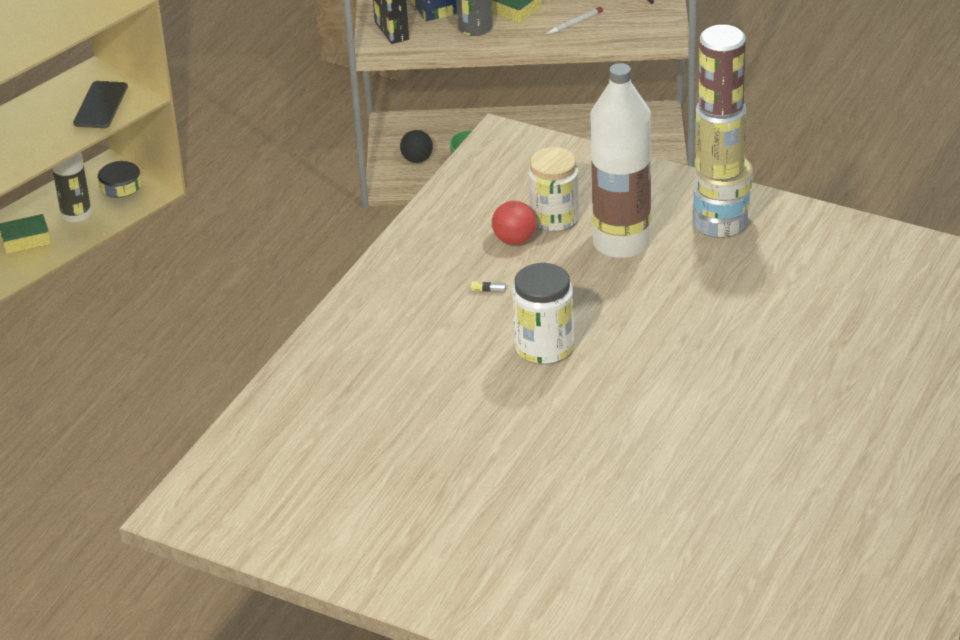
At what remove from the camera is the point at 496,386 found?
142.60 inches

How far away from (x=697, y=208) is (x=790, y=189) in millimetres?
1175

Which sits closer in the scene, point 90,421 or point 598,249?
point 598,249

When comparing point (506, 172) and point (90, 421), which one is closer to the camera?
point (506, 172)

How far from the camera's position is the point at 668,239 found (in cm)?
387.1

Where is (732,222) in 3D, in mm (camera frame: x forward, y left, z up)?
(3849, -382, 148)

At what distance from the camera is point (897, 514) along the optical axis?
3.384 m

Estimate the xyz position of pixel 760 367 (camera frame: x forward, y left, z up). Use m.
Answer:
(3.629, -0.400, -0.068)

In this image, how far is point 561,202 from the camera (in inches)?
151.95

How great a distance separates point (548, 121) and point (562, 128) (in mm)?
39

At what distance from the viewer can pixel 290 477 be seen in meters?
3.492

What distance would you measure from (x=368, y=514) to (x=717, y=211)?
77.7cm

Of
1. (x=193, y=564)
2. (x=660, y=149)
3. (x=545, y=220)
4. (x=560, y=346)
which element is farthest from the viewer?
(x=660, y=149)

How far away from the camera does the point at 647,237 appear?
384.4 centimetres

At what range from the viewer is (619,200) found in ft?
12.380

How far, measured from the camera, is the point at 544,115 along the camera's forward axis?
520.8cm

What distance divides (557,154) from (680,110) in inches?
54.35

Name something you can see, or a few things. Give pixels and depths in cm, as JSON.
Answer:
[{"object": "bottle", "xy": [621, 168], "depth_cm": 373.7}, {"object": "can", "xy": [722, 70], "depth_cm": 368.6}]
